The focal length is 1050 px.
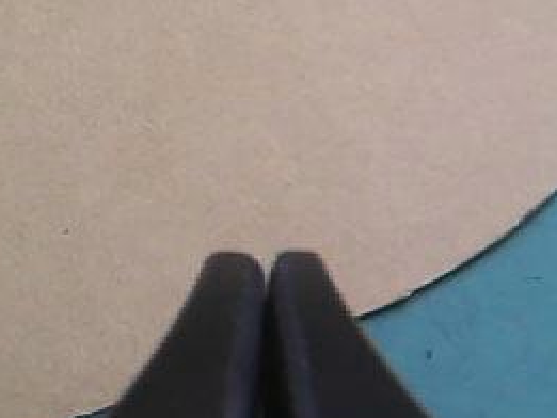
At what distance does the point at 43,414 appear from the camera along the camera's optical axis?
0.218 m

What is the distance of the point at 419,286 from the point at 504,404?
0.028m

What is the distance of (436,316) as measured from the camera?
8.94 inches

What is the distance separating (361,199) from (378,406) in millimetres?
145

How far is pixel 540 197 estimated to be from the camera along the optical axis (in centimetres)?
23.4

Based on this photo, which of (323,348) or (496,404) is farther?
(496,404)

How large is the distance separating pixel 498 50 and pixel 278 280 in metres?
0.150

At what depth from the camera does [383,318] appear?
22.7 cm

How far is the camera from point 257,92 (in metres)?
0.241

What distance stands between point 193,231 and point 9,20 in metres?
0.069

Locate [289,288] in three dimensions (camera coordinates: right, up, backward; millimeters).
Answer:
(1, -8, -110)

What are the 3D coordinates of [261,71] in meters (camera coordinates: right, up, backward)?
(-0.004, 0.032, -0.242)

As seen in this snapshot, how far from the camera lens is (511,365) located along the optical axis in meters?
0.224

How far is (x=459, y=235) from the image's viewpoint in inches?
9.09

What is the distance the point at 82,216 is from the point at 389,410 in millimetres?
152

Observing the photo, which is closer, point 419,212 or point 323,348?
point 323,348

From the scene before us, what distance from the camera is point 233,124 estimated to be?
0.238 meters

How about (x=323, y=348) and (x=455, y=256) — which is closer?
(x=323, y=348)

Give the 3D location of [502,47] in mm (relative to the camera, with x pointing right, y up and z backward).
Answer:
(52, 38, -245)

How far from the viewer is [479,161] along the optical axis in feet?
0.775

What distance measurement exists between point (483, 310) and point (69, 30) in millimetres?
113
